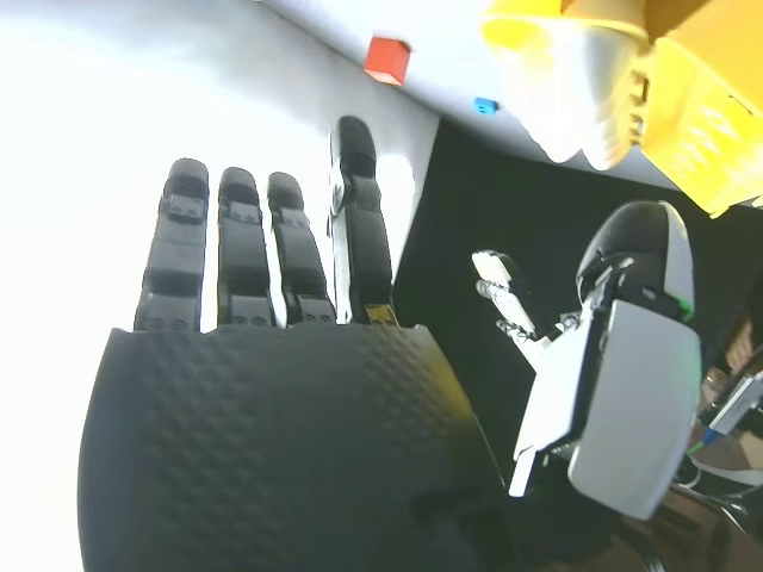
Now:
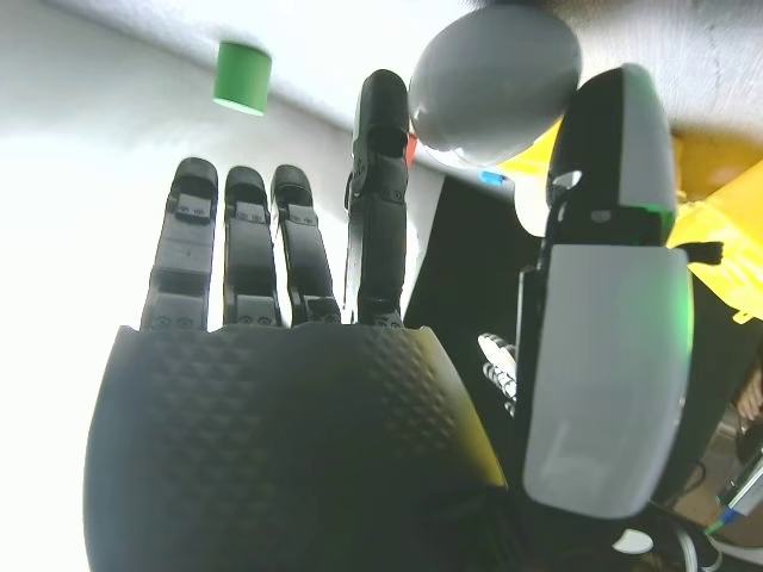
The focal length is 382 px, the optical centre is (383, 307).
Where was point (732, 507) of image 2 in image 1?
[712, 427]
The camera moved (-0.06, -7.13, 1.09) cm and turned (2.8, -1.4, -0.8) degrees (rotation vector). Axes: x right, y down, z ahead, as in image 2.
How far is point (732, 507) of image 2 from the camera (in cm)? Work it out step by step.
In image 1: (712, 427)
Lens distortion: too large to triangulate
Depth by eye ≈ 48.3 cm
